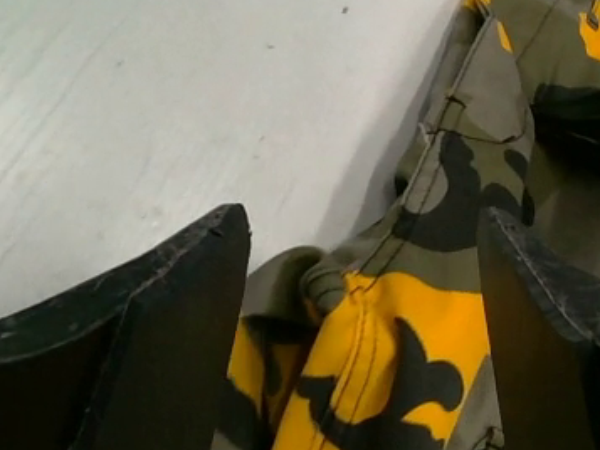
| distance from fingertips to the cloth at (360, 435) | 5 inches |
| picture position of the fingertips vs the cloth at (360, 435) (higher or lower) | higher |
